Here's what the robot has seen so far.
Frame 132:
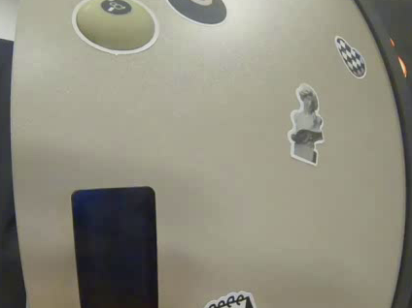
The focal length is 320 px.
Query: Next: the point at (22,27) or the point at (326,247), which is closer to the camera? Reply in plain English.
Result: The point at (22,27) is nearer.
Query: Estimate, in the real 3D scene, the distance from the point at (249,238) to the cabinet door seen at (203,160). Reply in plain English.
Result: roughly 57 mm
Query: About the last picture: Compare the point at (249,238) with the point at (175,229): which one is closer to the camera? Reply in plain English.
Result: The point at (175,229), I think.
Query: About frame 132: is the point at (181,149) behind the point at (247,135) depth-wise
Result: no
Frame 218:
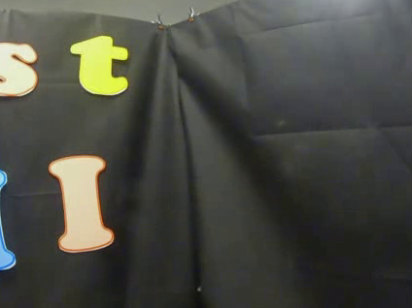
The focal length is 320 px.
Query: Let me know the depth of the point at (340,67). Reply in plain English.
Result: 754 mm from the camera.
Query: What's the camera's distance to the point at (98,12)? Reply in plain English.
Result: Roughly 1126 mm.
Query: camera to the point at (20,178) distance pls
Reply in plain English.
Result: Approximately 721 mm.
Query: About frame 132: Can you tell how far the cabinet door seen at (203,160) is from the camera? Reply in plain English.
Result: Somewhere near 161 mm.
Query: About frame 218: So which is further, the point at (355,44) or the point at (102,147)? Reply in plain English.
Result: Farther: the point at (102,147)
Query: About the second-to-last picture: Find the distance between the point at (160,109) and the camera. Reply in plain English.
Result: Depth: 154 mm.
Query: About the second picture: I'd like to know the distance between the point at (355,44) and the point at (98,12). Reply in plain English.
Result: That's roughly 957 mm.
